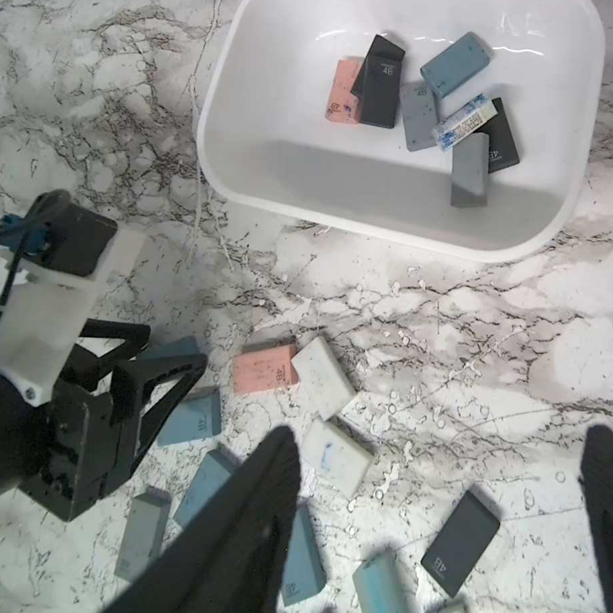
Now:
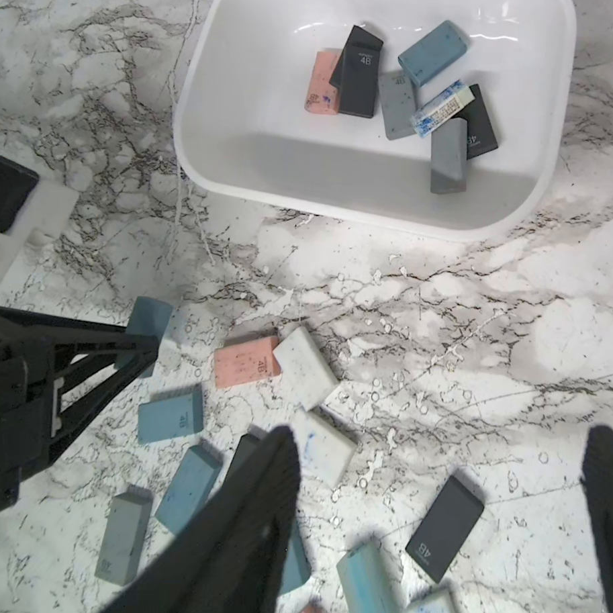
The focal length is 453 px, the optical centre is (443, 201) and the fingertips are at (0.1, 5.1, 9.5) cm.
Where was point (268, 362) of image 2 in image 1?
[287, 370]
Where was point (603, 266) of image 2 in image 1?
out of view
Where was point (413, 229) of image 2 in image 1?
[433, 246]
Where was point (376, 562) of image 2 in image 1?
[392, 574]
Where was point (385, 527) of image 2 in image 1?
[400, 539]
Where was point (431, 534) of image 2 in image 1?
[446, 548]
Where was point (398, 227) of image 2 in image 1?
[418, 244]
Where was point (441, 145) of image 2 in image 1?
[462, 158]
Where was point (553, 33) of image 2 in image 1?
[579, 48]
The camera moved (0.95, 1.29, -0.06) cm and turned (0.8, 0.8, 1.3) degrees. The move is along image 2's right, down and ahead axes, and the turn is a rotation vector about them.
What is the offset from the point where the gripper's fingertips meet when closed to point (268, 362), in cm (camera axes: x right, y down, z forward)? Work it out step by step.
In image 1: (287, 370)
Lens distortion: small
Without the rotation = (287, 370) rotated by (-0.8, -0.8, -1.3) degrees = (283, 382)
Shift in y = 382 - 362 = 20 px
Pixels from centre = 382 - 201 = 181 px
Depth = (focal length * move down - pixels from centre * move ahead) / shift = (453 * 1.29 - 181 * (-0.06)) / 20 = (584.37 - (-10.86)) / 20 = 595.23 / 20 = 29.8 cm
Right of the camera ~ -11.5 cm
Down from the camera ~ 9.9 cm
From the fingertips = (right, down, depth) - fingertips = (-11.5, 9.9, 29.8) - (0.1, 5.1, 9.5) = (-11.6, 4.8, 20.3) cm
Would closing now pinch that exact spot? no
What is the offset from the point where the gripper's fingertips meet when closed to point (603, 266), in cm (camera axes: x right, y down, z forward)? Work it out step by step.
In image 1: out of view, so can't triangulate
Depth ~ 28.2 cm
Right of the camera ~ 10.0 cm
Down from the camera ~ 3.8 cm
From the fingertips = (right, down, depth) - fingertips = (10.0, 3.8, 28.2) - (0.1, 5.1, 9.5) = (9.9, -1.3, 18.7) cm
Would closing now pinch that exact spot? no
